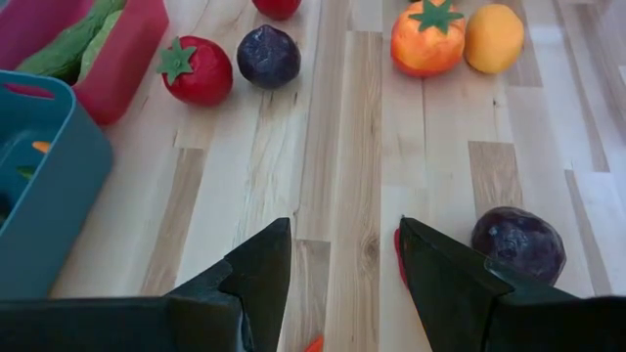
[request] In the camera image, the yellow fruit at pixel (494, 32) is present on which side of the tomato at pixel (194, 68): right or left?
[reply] right
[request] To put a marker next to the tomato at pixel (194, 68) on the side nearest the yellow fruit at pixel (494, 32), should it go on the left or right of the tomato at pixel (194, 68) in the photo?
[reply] right
